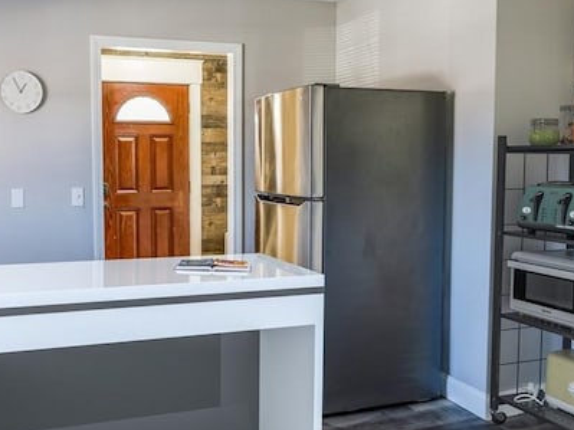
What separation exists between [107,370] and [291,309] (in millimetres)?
692

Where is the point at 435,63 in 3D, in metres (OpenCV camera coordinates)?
(0.83, -0.85, 3.63)

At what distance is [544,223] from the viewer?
3.02 meters

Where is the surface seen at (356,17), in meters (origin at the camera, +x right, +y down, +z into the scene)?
(0.46, -1.34, 4.34)

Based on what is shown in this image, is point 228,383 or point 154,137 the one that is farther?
point 154,137

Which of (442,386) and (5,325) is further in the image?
(442,386)

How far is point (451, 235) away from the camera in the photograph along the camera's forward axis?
141 inches

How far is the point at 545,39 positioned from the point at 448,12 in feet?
1.70

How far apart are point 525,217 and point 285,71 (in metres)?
2.02

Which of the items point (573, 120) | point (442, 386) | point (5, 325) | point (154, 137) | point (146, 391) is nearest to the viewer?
point (5, 325)

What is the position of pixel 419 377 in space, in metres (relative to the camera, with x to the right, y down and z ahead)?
(0.72, 0.89, 3.56)

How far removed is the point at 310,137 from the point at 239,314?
4.71 ft

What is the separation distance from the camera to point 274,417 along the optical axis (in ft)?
7.87

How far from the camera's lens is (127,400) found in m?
2.25

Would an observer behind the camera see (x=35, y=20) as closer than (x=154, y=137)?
Yes

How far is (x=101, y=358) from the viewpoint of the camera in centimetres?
219

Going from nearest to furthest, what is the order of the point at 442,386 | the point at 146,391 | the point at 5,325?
the point at 5,325 → the point at 146,391 → the point at 442,386

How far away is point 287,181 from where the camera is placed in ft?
11.3

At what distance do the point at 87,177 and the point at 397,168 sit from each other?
192 centimetres

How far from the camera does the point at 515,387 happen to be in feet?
11.5

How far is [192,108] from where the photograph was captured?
18.7 ft

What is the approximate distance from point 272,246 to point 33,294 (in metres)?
1.96

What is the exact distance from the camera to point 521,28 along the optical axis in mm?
3287
